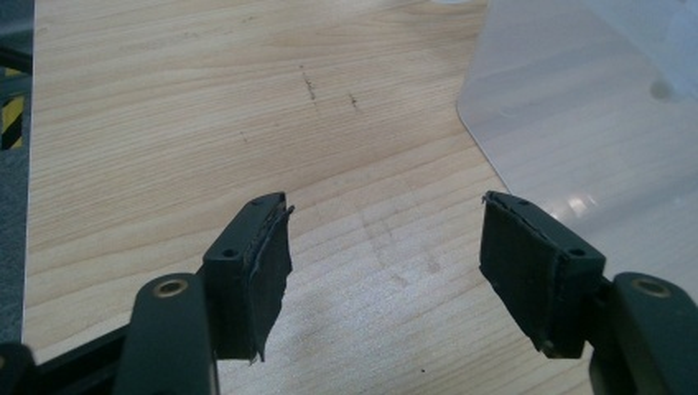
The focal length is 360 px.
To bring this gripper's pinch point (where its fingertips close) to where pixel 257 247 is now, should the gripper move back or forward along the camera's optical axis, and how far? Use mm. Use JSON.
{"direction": "back", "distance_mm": 37}

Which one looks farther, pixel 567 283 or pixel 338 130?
pixel 338 130

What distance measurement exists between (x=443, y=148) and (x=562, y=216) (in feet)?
0.210

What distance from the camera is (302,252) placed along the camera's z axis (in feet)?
0.526

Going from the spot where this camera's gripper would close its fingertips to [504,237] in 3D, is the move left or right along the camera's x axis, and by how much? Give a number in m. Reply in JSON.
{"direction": "right", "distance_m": 0.030}

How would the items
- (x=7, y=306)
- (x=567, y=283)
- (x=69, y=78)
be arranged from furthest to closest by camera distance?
(x=7, y=306), (x=69, y=78), (x=567, y=283)

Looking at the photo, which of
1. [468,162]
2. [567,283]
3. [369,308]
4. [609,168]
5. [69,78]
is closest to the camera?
[567,283]

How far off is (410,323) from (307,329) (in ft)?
0.139

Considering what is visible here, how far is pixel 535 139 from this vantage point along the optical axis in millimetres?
150

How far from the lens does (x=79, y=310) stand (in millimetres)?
147

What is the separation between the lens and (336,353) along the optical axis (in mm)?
140

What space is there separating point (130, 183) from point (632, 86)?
206 mm

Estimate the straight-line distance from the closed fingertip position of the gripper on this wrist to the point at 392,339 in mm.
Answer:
58

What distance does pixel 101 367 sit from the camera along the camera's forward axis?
6.1 cm

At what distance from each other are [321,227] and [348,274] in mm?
25

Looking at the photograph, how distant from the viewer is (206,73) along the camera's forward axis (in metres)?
0.213

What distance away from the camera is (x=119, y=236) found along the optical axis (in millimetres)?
163

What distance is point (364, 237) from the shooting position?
0.164m

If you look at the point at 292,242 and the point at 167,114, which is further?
the point at 167,114

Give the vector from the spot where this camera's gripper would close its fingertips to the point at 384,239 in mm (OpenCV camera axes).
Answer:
(6, 12, 50)

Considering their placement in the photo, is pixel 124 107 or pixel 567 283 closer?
pixel 567 283

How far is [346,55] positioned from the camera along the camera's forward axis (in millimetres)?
221

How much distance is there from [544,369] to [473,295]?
0.037 m

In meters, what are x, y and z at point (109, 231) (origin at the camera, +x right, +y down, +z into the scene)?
(-0.111, 0.016, 0.164)

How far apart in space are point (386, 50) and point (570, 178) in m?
0.135

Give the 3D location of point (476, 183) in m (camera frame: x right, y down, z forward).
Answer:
(0.063, -0.007, 0.178)

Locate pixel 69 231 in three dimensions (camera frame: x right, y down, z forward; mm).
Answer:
(-129, 16, 163)
